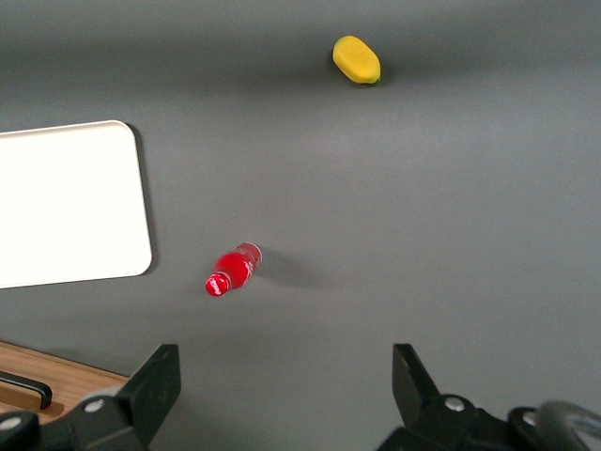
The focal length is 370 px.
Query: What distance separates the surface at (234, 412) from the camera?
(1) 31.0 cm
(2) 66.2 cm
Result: 2
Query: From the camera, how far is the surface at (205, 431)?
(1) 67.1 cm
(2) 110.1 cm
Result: 1
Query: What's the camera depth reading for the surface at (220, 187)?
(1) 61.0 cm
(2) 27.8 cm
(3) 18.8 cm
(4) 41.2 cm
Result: 1
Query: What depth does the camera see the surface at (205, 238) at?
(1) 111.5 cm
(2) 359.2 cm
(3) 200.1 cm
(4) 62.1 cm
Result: 4
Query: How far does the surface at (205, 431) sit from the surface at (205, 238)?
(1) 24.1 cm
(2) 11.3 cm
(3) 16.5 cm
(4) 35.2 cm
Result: 4
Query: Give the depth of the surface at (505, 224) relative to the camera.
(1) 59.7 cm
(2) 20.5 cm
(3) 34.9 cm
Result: 1
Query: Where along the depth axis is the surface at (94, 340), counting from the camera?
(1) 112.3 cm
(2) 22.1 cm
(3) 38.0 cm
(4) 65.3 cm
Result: 4
